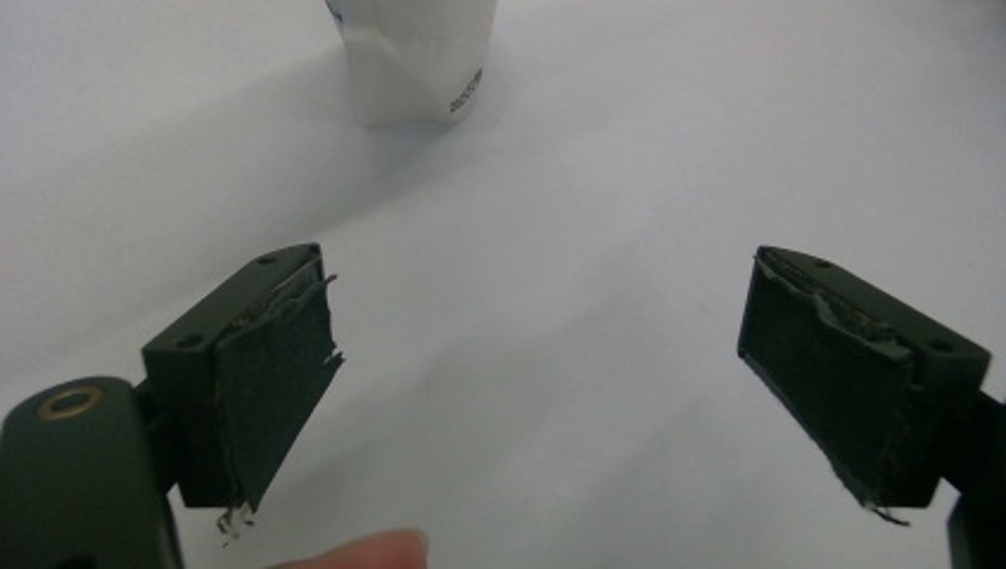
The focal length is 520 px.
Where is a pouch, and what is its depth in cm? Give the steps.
Position in the image: (416, 60)
Edges: (347, 62), (485, 62)
Size in pixels = 485 - 347 = 138 px
Actual size ~ 4.2 cm
Depth = focal length * actual size / size in pixels = 520 * 4.2 / 138 = 15.8 cm
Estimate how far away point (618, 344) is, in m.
0.14
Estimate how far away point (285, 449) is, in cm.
8.2
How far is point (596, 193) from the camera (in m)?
0.17
